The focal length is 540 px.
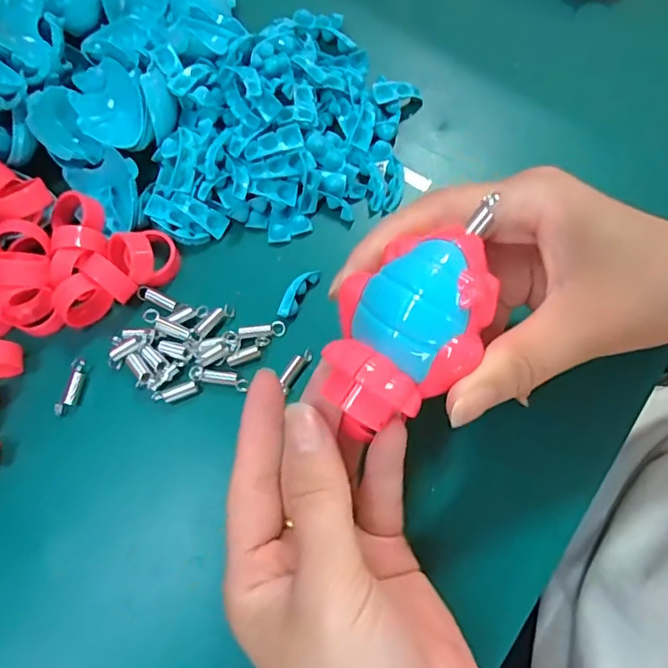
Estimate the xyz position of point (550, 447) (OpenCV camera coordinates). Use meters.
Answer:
(0.095, 0.050, 0.237)

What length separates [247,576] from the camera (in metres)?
0.179

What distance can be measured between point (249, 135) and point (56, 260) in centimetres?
11.1

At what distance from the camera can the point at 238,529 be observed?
18.6 centimetres

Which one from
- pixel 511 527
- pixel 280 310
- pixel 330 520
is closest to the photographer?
pixel 330 520

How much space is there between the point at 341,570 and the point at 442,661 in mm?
47

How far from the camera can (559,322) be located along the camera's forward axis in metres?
0.177

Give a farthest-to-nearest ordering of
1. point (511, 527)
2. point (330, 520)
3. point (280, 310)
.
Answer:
point (280, 310), point (511, 527), point (330, 520)

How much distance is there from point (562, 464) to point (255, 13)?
301 millimetres

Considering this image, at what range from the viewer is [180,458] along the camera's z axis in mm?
267

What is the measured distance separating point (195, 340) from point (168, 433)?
0.050 m

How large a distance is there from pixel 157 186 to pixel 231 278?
0.060m

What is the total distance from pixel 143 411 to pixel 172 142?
0.133 metres

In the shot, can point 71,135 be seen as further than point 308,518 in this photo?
Yes

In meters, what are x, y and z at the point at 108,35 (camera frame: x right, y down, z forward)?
(-0.123, -0.162, 0.304)

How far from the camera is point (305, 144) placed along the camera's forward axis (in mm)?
275

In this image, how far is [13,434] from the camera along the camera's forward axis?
25.2cm

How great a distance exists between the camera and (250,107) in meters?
0.274

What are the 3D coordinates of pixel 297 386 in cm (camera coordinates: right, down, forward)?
(-1.7, 2.5, 25.7)

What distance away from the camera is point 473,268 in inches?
6.55

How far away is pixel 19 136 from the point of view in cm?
26.9

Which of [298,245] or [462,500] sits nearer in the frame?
[462,500]

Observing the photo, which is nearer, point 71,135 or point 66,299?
point 66,299
